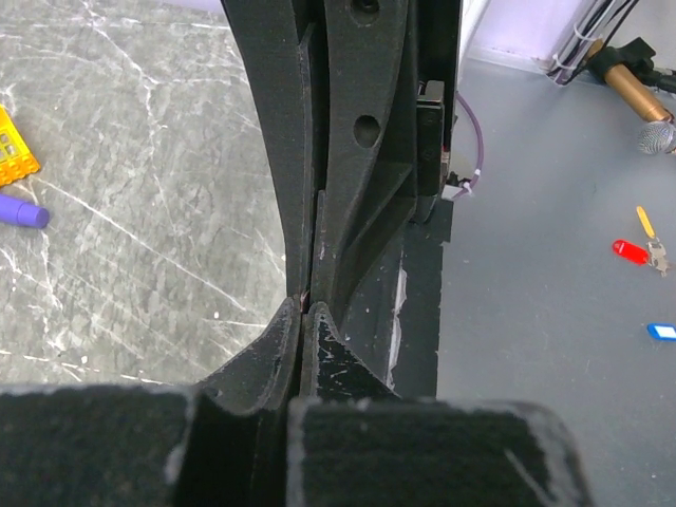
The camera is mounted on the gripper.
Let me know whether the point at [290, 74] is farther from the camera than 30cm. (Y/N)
N.

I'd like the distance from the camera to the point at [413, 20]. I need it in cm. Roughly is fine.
13

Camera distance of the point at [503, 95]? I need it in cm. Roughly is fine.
73

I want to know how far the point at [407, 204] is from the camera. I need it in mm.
190

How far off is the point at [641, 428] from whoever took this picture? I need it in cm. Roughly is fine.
51

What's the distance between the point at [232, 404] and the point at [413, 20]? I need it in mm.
111

